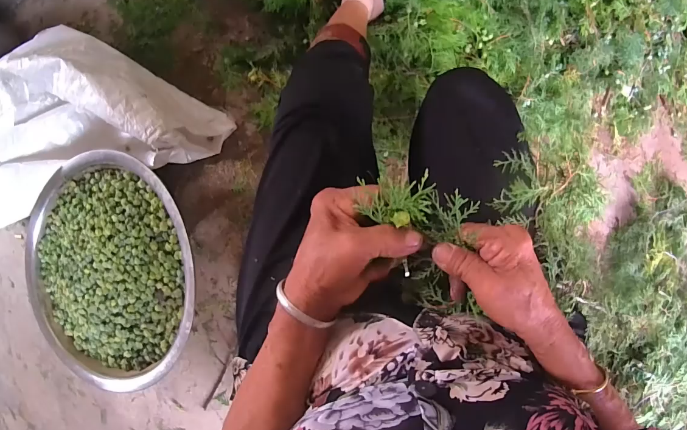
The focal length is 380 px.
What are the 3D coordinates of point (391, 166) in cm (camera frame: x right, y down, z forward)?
(9.2, -9.4, 72.3)

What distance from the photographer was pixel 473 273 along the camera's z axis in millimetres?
265

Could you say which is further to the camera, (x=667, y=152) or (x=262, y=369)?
(x=667, y=152)

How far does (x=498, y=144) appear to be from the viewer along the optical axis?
37.9cm

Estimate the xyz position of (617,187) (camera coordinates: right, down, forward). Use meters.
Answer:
(0.632, -0.065, 0.699)

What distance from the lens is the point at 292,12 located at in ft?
2.230

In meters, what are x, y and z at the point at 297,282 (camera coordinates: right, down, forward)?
(-0.036, 0.053, 0.292)

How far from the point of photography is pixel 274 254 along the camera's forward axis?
14.45 inches

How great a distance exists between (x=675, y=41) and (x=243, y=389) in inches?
43.26

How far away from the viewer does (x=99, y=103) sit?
55.6 centimetres

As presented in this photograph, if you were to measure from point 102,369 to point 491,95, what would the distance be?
2.752 feet

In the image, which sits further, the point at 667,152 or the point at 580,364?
the point at 667,152

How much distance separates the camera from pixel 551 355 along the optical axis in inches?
10.02

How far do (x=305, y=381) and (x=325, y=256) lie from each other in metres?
0.113

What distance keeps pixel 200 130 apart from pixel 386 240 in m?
0.561

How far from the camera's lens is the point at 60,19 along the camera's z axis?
0.758 metres

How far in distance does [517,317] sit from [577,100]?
26.85 inches

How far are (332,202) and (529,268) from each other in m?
0.161

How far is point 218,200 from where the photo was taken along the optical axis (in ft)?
2.447

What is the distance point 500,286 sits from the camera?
0.816ft
